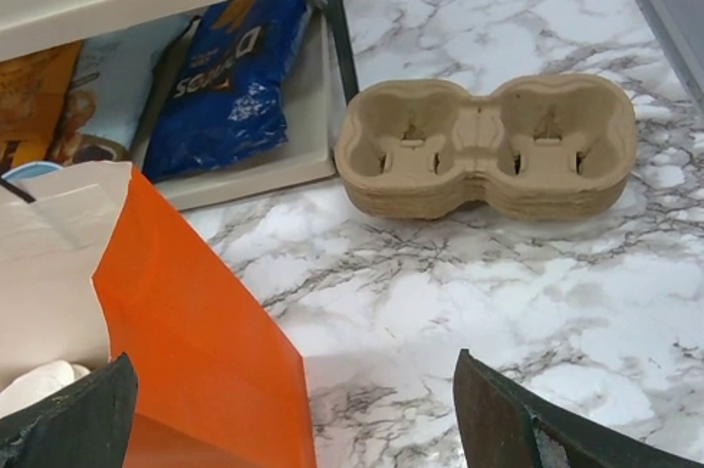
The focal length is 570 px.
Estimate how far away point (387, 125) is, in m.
0.477
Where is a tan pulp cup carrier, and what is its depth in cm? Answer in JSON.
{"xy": [543, 148], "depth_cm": 45.1}
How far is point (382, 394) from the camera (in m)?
0.447
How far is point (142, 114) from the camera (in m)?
0.577
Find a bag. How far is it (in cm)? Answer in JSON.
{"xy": [0, 284], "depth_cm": 32.2}
